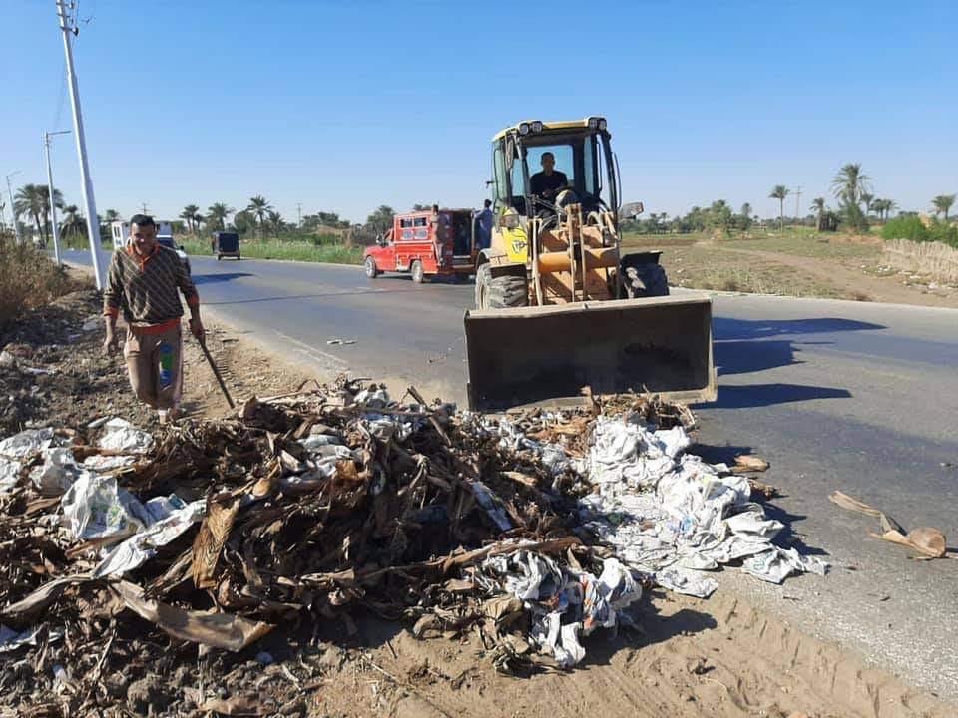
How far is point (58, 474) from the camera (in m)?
4.070
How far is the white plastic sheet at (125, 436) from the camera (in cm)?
469.5
